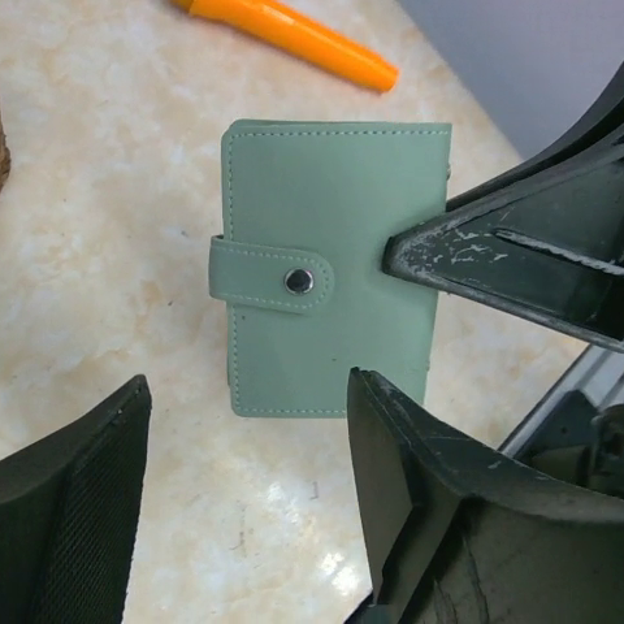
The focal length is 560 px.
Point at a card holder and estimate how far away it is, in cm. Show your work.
Location: (330, 185)
Edge pixels: (325, 416), (331, 122)
Size in pixels = √((331 - 325)² + (416 - 122)²) = 294 px
Actual size ≈ 10.3 cm
Distance = focal length · actual size / size in pixels = 560 · 10.3 / 294 = 19.6 cm
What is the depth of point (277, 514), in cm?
40.9
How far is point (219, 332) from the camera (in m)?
0.435
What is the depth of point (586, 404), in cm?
52.3
